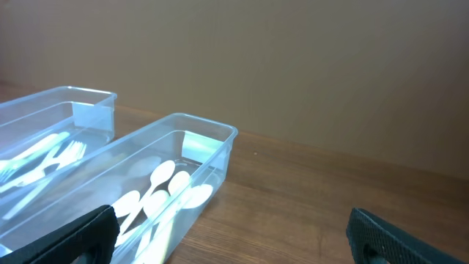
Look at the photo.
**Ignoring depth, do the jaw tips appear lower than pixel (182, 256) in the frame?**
No.

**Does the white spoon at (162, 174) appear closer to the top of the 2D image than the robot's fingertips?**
Yes.

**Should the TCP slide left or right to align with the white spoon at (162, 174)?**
Left.

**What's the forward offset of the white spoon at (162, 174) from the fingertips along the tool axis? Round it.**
26 cm.

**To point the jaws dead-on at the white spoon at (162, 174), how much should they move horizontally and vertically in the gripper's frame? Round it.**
Left by 12 cm and down by 16 cm.

